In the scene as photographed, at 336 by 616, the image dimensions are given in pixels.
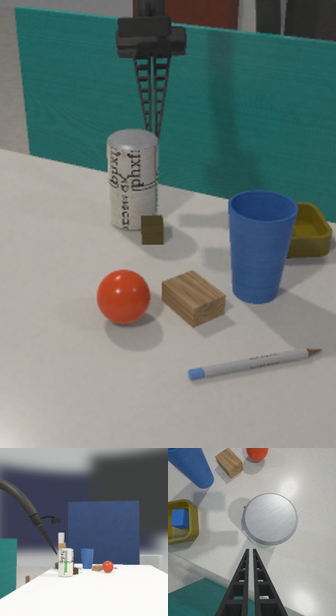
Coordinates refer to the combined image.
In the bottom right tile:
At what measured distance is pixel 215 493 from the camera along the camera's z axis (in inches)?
10.62

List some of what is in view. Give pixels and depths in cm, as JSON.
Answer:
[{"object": "block", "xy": [180, 519], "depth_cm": 22.4}, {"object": "can", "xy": [269, 520], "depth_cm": 11.9}, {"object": "cup", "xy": [192, 465], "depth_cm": 20.0}, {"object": "tray", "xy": [183, 532], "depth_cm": 24.9}]

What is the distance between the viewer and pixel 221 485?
274 millimetres

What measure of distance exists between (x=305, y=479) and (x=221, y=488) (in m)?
0.217

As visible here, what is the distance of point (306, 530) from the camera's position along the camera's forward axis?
0.235 meters

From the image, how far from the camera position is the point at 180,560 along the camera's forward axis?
1.005 metres

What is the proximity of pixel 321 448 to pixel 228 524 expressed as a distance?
1.045ft

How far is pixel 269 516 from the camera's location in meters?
0.120

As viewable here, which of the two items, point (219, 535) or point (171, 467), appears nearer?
point (219, 535)

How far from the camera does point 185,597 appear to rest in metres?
0.591

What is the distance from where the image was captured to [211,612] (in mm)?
560

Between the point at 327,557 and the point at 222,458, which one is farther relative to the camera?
the point at 222,458

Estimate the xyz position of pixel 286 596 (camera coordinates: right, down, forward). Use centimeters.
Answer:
(6.9, 13.1, 21.0)

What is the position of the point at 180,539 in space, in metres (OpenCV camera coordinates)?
(-0.151, 0.016, 0.220)

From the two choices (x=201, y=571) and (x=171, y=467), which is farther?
(x=201, y=571)

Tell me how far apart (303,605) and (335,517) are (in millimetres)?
201

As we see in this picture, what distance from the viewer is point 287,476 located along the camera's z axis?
0.267m

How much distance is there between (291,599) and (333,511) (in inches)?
8.45
